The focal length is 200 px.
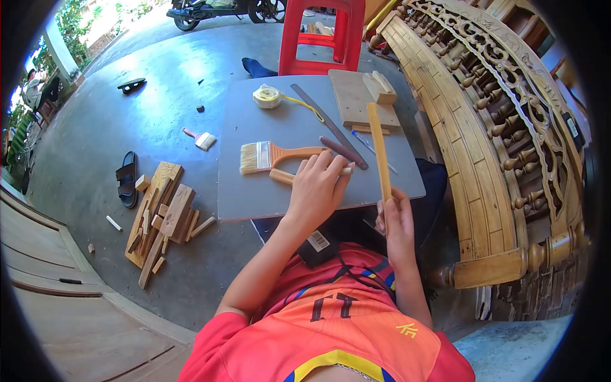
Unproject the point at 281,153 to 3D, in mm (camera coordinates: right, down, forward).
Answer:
(-39, -78, 391)

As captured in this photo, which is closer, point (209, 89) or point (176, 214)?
point (176, 214)

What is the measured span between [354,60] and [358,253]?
2.368 feet

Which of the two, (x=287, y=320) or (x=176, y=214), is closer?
(x=287, y=320)

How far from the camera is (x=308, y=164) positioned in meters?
0.332

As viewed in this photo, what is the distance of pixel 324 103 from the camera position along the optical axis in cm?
46.3

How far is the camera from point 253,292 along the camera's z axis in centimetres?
30.9

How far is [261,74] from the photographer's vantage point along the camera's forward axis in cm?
75.0

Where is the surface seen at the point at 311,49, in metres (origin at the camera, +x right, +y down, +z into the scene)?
(0.066, -0.894, 0.990)

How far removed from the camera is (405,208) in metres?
0.315

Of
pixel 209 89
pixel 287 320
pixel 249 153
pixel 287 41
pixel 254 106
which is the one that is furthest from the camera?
pixel 209 89

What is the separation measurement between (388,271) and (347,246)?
116mm

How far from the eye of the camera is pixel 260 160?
38.3cm

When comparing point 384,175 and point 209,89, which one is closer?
point 384,175

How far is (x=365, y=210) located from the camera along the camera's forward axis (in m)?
0.437

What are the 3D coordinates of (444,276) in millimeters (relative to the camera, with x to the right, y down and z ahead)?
(424, 251, 425)

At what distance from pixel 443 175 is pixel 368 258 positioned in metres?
0.437

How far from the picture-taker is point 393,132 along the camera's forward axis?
0.444 m

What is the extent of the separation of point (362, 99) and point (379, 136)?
23.8 cm

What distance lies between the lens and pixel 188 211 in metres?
0.532

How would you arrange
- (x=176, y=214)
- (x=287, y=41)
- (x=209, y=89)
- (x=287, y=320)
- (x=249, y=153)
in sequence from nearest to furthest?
(x=287, y=320) < (x=249, y=153) < (x=176, y=214) < (x=287, y=41) < (x=209, y=89)

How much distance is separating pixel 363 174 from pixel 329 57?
36.89 inches

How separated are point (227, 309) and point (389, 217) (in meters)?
0.331
